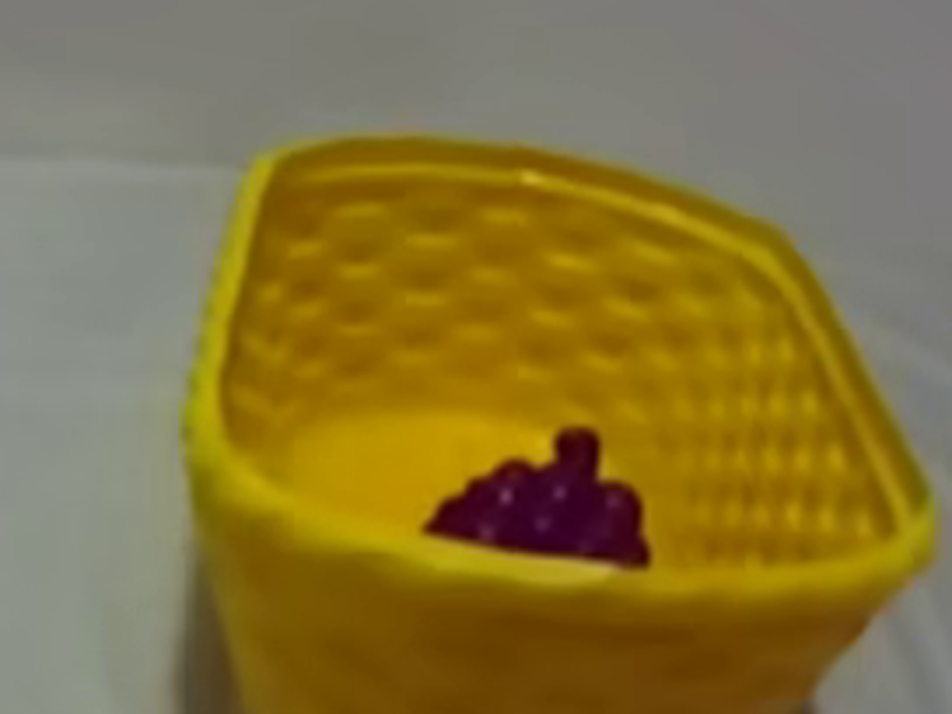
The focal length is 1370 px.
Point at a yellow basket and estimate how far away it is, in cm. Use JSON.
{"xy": [481, 295], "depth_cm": 46.8}
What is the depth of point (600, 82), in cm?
63.1
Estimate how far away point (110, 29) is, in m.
0.609
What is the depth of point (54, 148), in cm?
63.5
